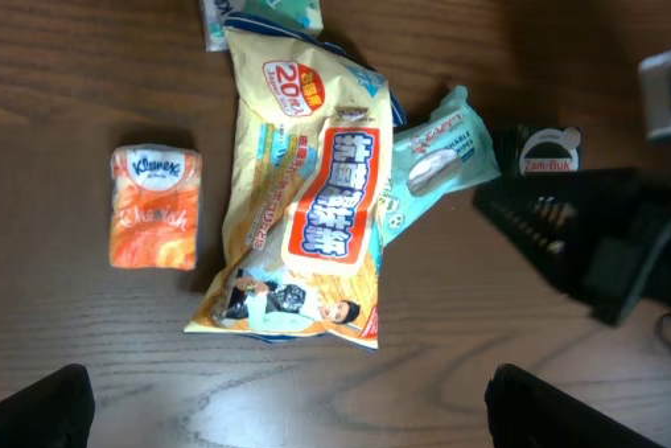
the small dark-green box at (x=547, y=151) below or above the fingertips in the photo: above
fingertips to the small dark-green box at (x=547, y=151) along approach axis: 25.4 cm
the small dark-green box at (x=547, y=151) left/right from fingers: 20.1 cm to the right
